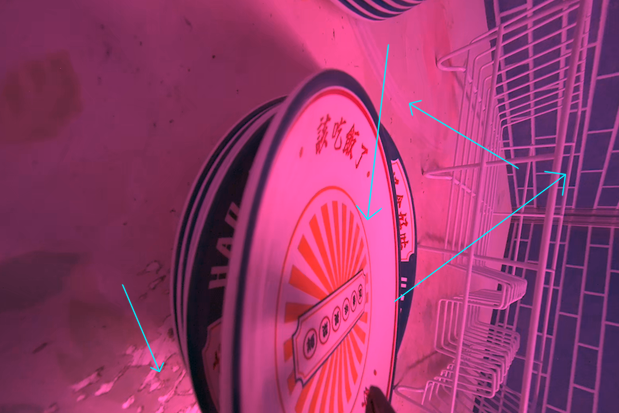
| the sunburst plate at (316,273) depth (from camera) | 11.6 cm |
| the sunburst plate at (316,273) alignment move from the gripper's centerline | right by 0.2 cm and up by 2.5 cm |
